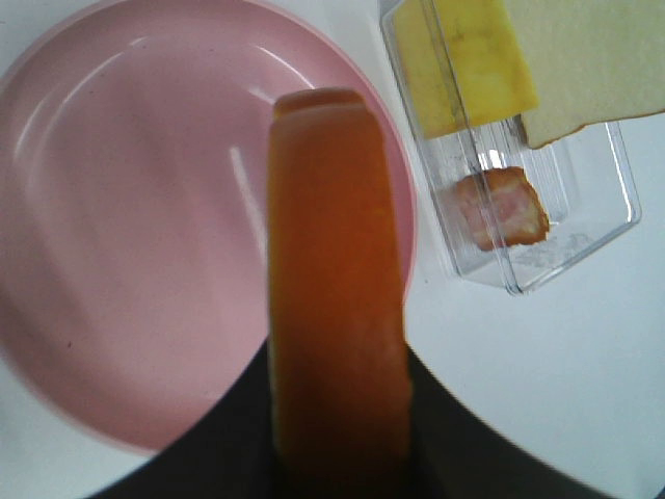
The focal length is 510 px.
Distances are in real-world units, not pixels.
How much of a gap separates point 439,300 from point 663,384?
0.841ft

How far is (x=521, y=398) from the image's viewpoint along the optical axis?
0.357m

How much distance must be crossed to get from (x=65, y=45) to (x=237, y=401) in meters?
0.189

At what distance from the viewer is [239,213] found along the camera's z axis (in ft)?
0.857

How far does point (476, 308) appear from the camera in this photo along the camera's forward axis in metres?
0.341

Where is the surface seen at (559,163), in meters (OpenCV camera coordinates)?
(0.170, -0.047, 0.383)

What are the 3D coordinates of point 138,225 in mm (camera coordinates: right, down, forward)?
(-89, -1, 238)

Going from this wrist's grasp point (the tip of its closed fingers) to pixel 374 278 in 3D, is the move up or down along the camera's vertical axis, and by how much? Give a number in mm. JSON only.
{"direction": "up", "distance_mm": 25}

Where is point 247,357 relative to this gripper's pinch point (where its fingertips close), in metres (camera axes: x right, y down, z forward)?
(-0.042, 0.034, 0.139)

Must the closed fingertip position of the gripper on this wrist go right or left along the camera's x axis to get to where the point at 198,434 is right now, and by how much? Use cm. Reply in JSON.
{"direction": "left", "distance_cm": 1.9}

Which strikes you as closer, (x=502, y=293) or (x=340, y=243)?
(x=340, y=243)

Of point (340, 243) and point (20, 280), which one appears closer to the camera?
point (340, 243)

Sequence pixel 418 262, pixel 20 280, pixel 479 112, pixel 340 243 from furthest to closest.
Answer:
pixel 418 262, pixel 479 112, pixel 20 280, pixel 340 243

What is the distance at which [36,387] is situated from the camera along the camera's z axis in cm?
20.0

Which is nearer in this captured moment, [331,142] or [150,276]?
[331,142]

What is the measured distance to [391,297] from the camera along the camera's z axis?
0.221ft

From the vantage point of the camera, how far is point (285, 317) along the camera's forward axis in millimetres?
67

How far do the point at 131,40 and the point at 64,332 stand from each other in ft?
0.430

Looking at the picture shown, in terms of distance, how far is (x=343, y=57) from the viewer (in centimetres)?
26.2

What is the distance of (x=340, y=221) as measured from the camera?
0.067 metres

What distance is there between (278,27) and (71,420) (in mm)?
199

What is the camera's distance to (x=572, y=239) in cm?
34.6

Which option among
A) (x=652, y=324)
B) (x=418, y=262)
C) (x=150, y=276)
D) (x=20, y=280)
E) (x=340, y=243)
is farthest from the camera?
(x=652, y=324)

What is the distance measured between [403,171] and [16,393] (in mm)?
208

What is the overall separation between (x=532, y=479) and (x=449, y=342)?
275 millimetres

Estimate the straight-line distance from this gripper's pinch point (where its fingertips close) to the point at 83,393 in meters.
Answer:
0.144

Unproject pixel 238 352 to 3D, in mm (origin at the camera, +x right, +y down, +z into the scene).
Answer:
(-46, 63, 258)
